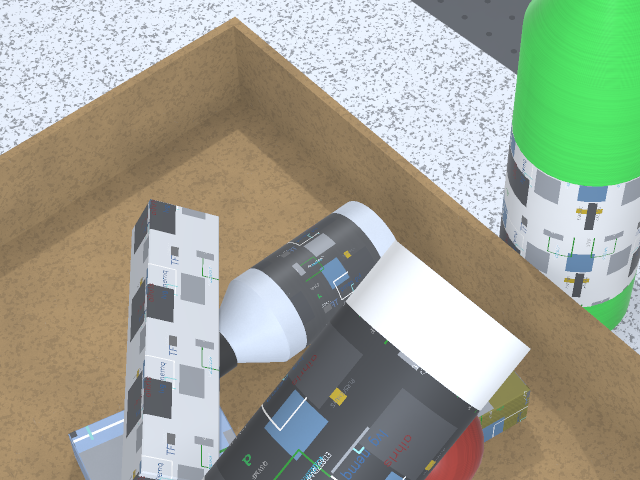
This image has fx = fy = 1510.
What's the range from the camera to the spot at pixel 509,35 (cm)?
Depth: 210.9 centimetres.
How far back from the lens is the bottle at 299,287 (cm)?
Maybe 91.6 centimetres.
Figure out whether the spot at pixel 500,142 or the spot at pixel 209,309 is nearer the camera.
The spot at pixel 209,309.
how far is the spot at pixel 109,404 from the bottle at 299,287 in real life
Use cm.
Roughly 14.0 centimetres in a straight line.
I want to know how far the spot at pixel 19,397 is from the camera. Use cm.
I'd estimate 94.0 centimetres.
